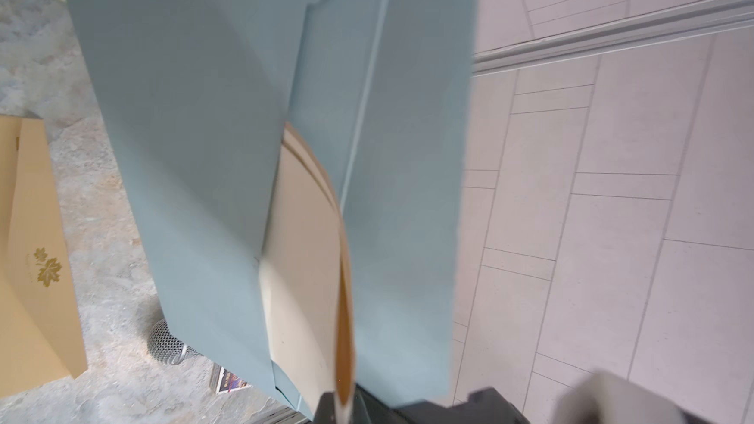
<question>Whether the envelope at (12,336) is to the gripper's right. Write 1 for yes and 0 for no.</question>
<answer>0</answer>
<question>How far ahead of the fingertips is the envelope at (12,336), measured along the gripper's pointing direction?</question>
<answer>12.2 cm.</answer>
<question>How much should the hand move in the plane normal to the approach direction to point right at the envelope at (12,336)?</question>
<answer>Left: 28.2 cm; down: 9.1 cm.</answer>
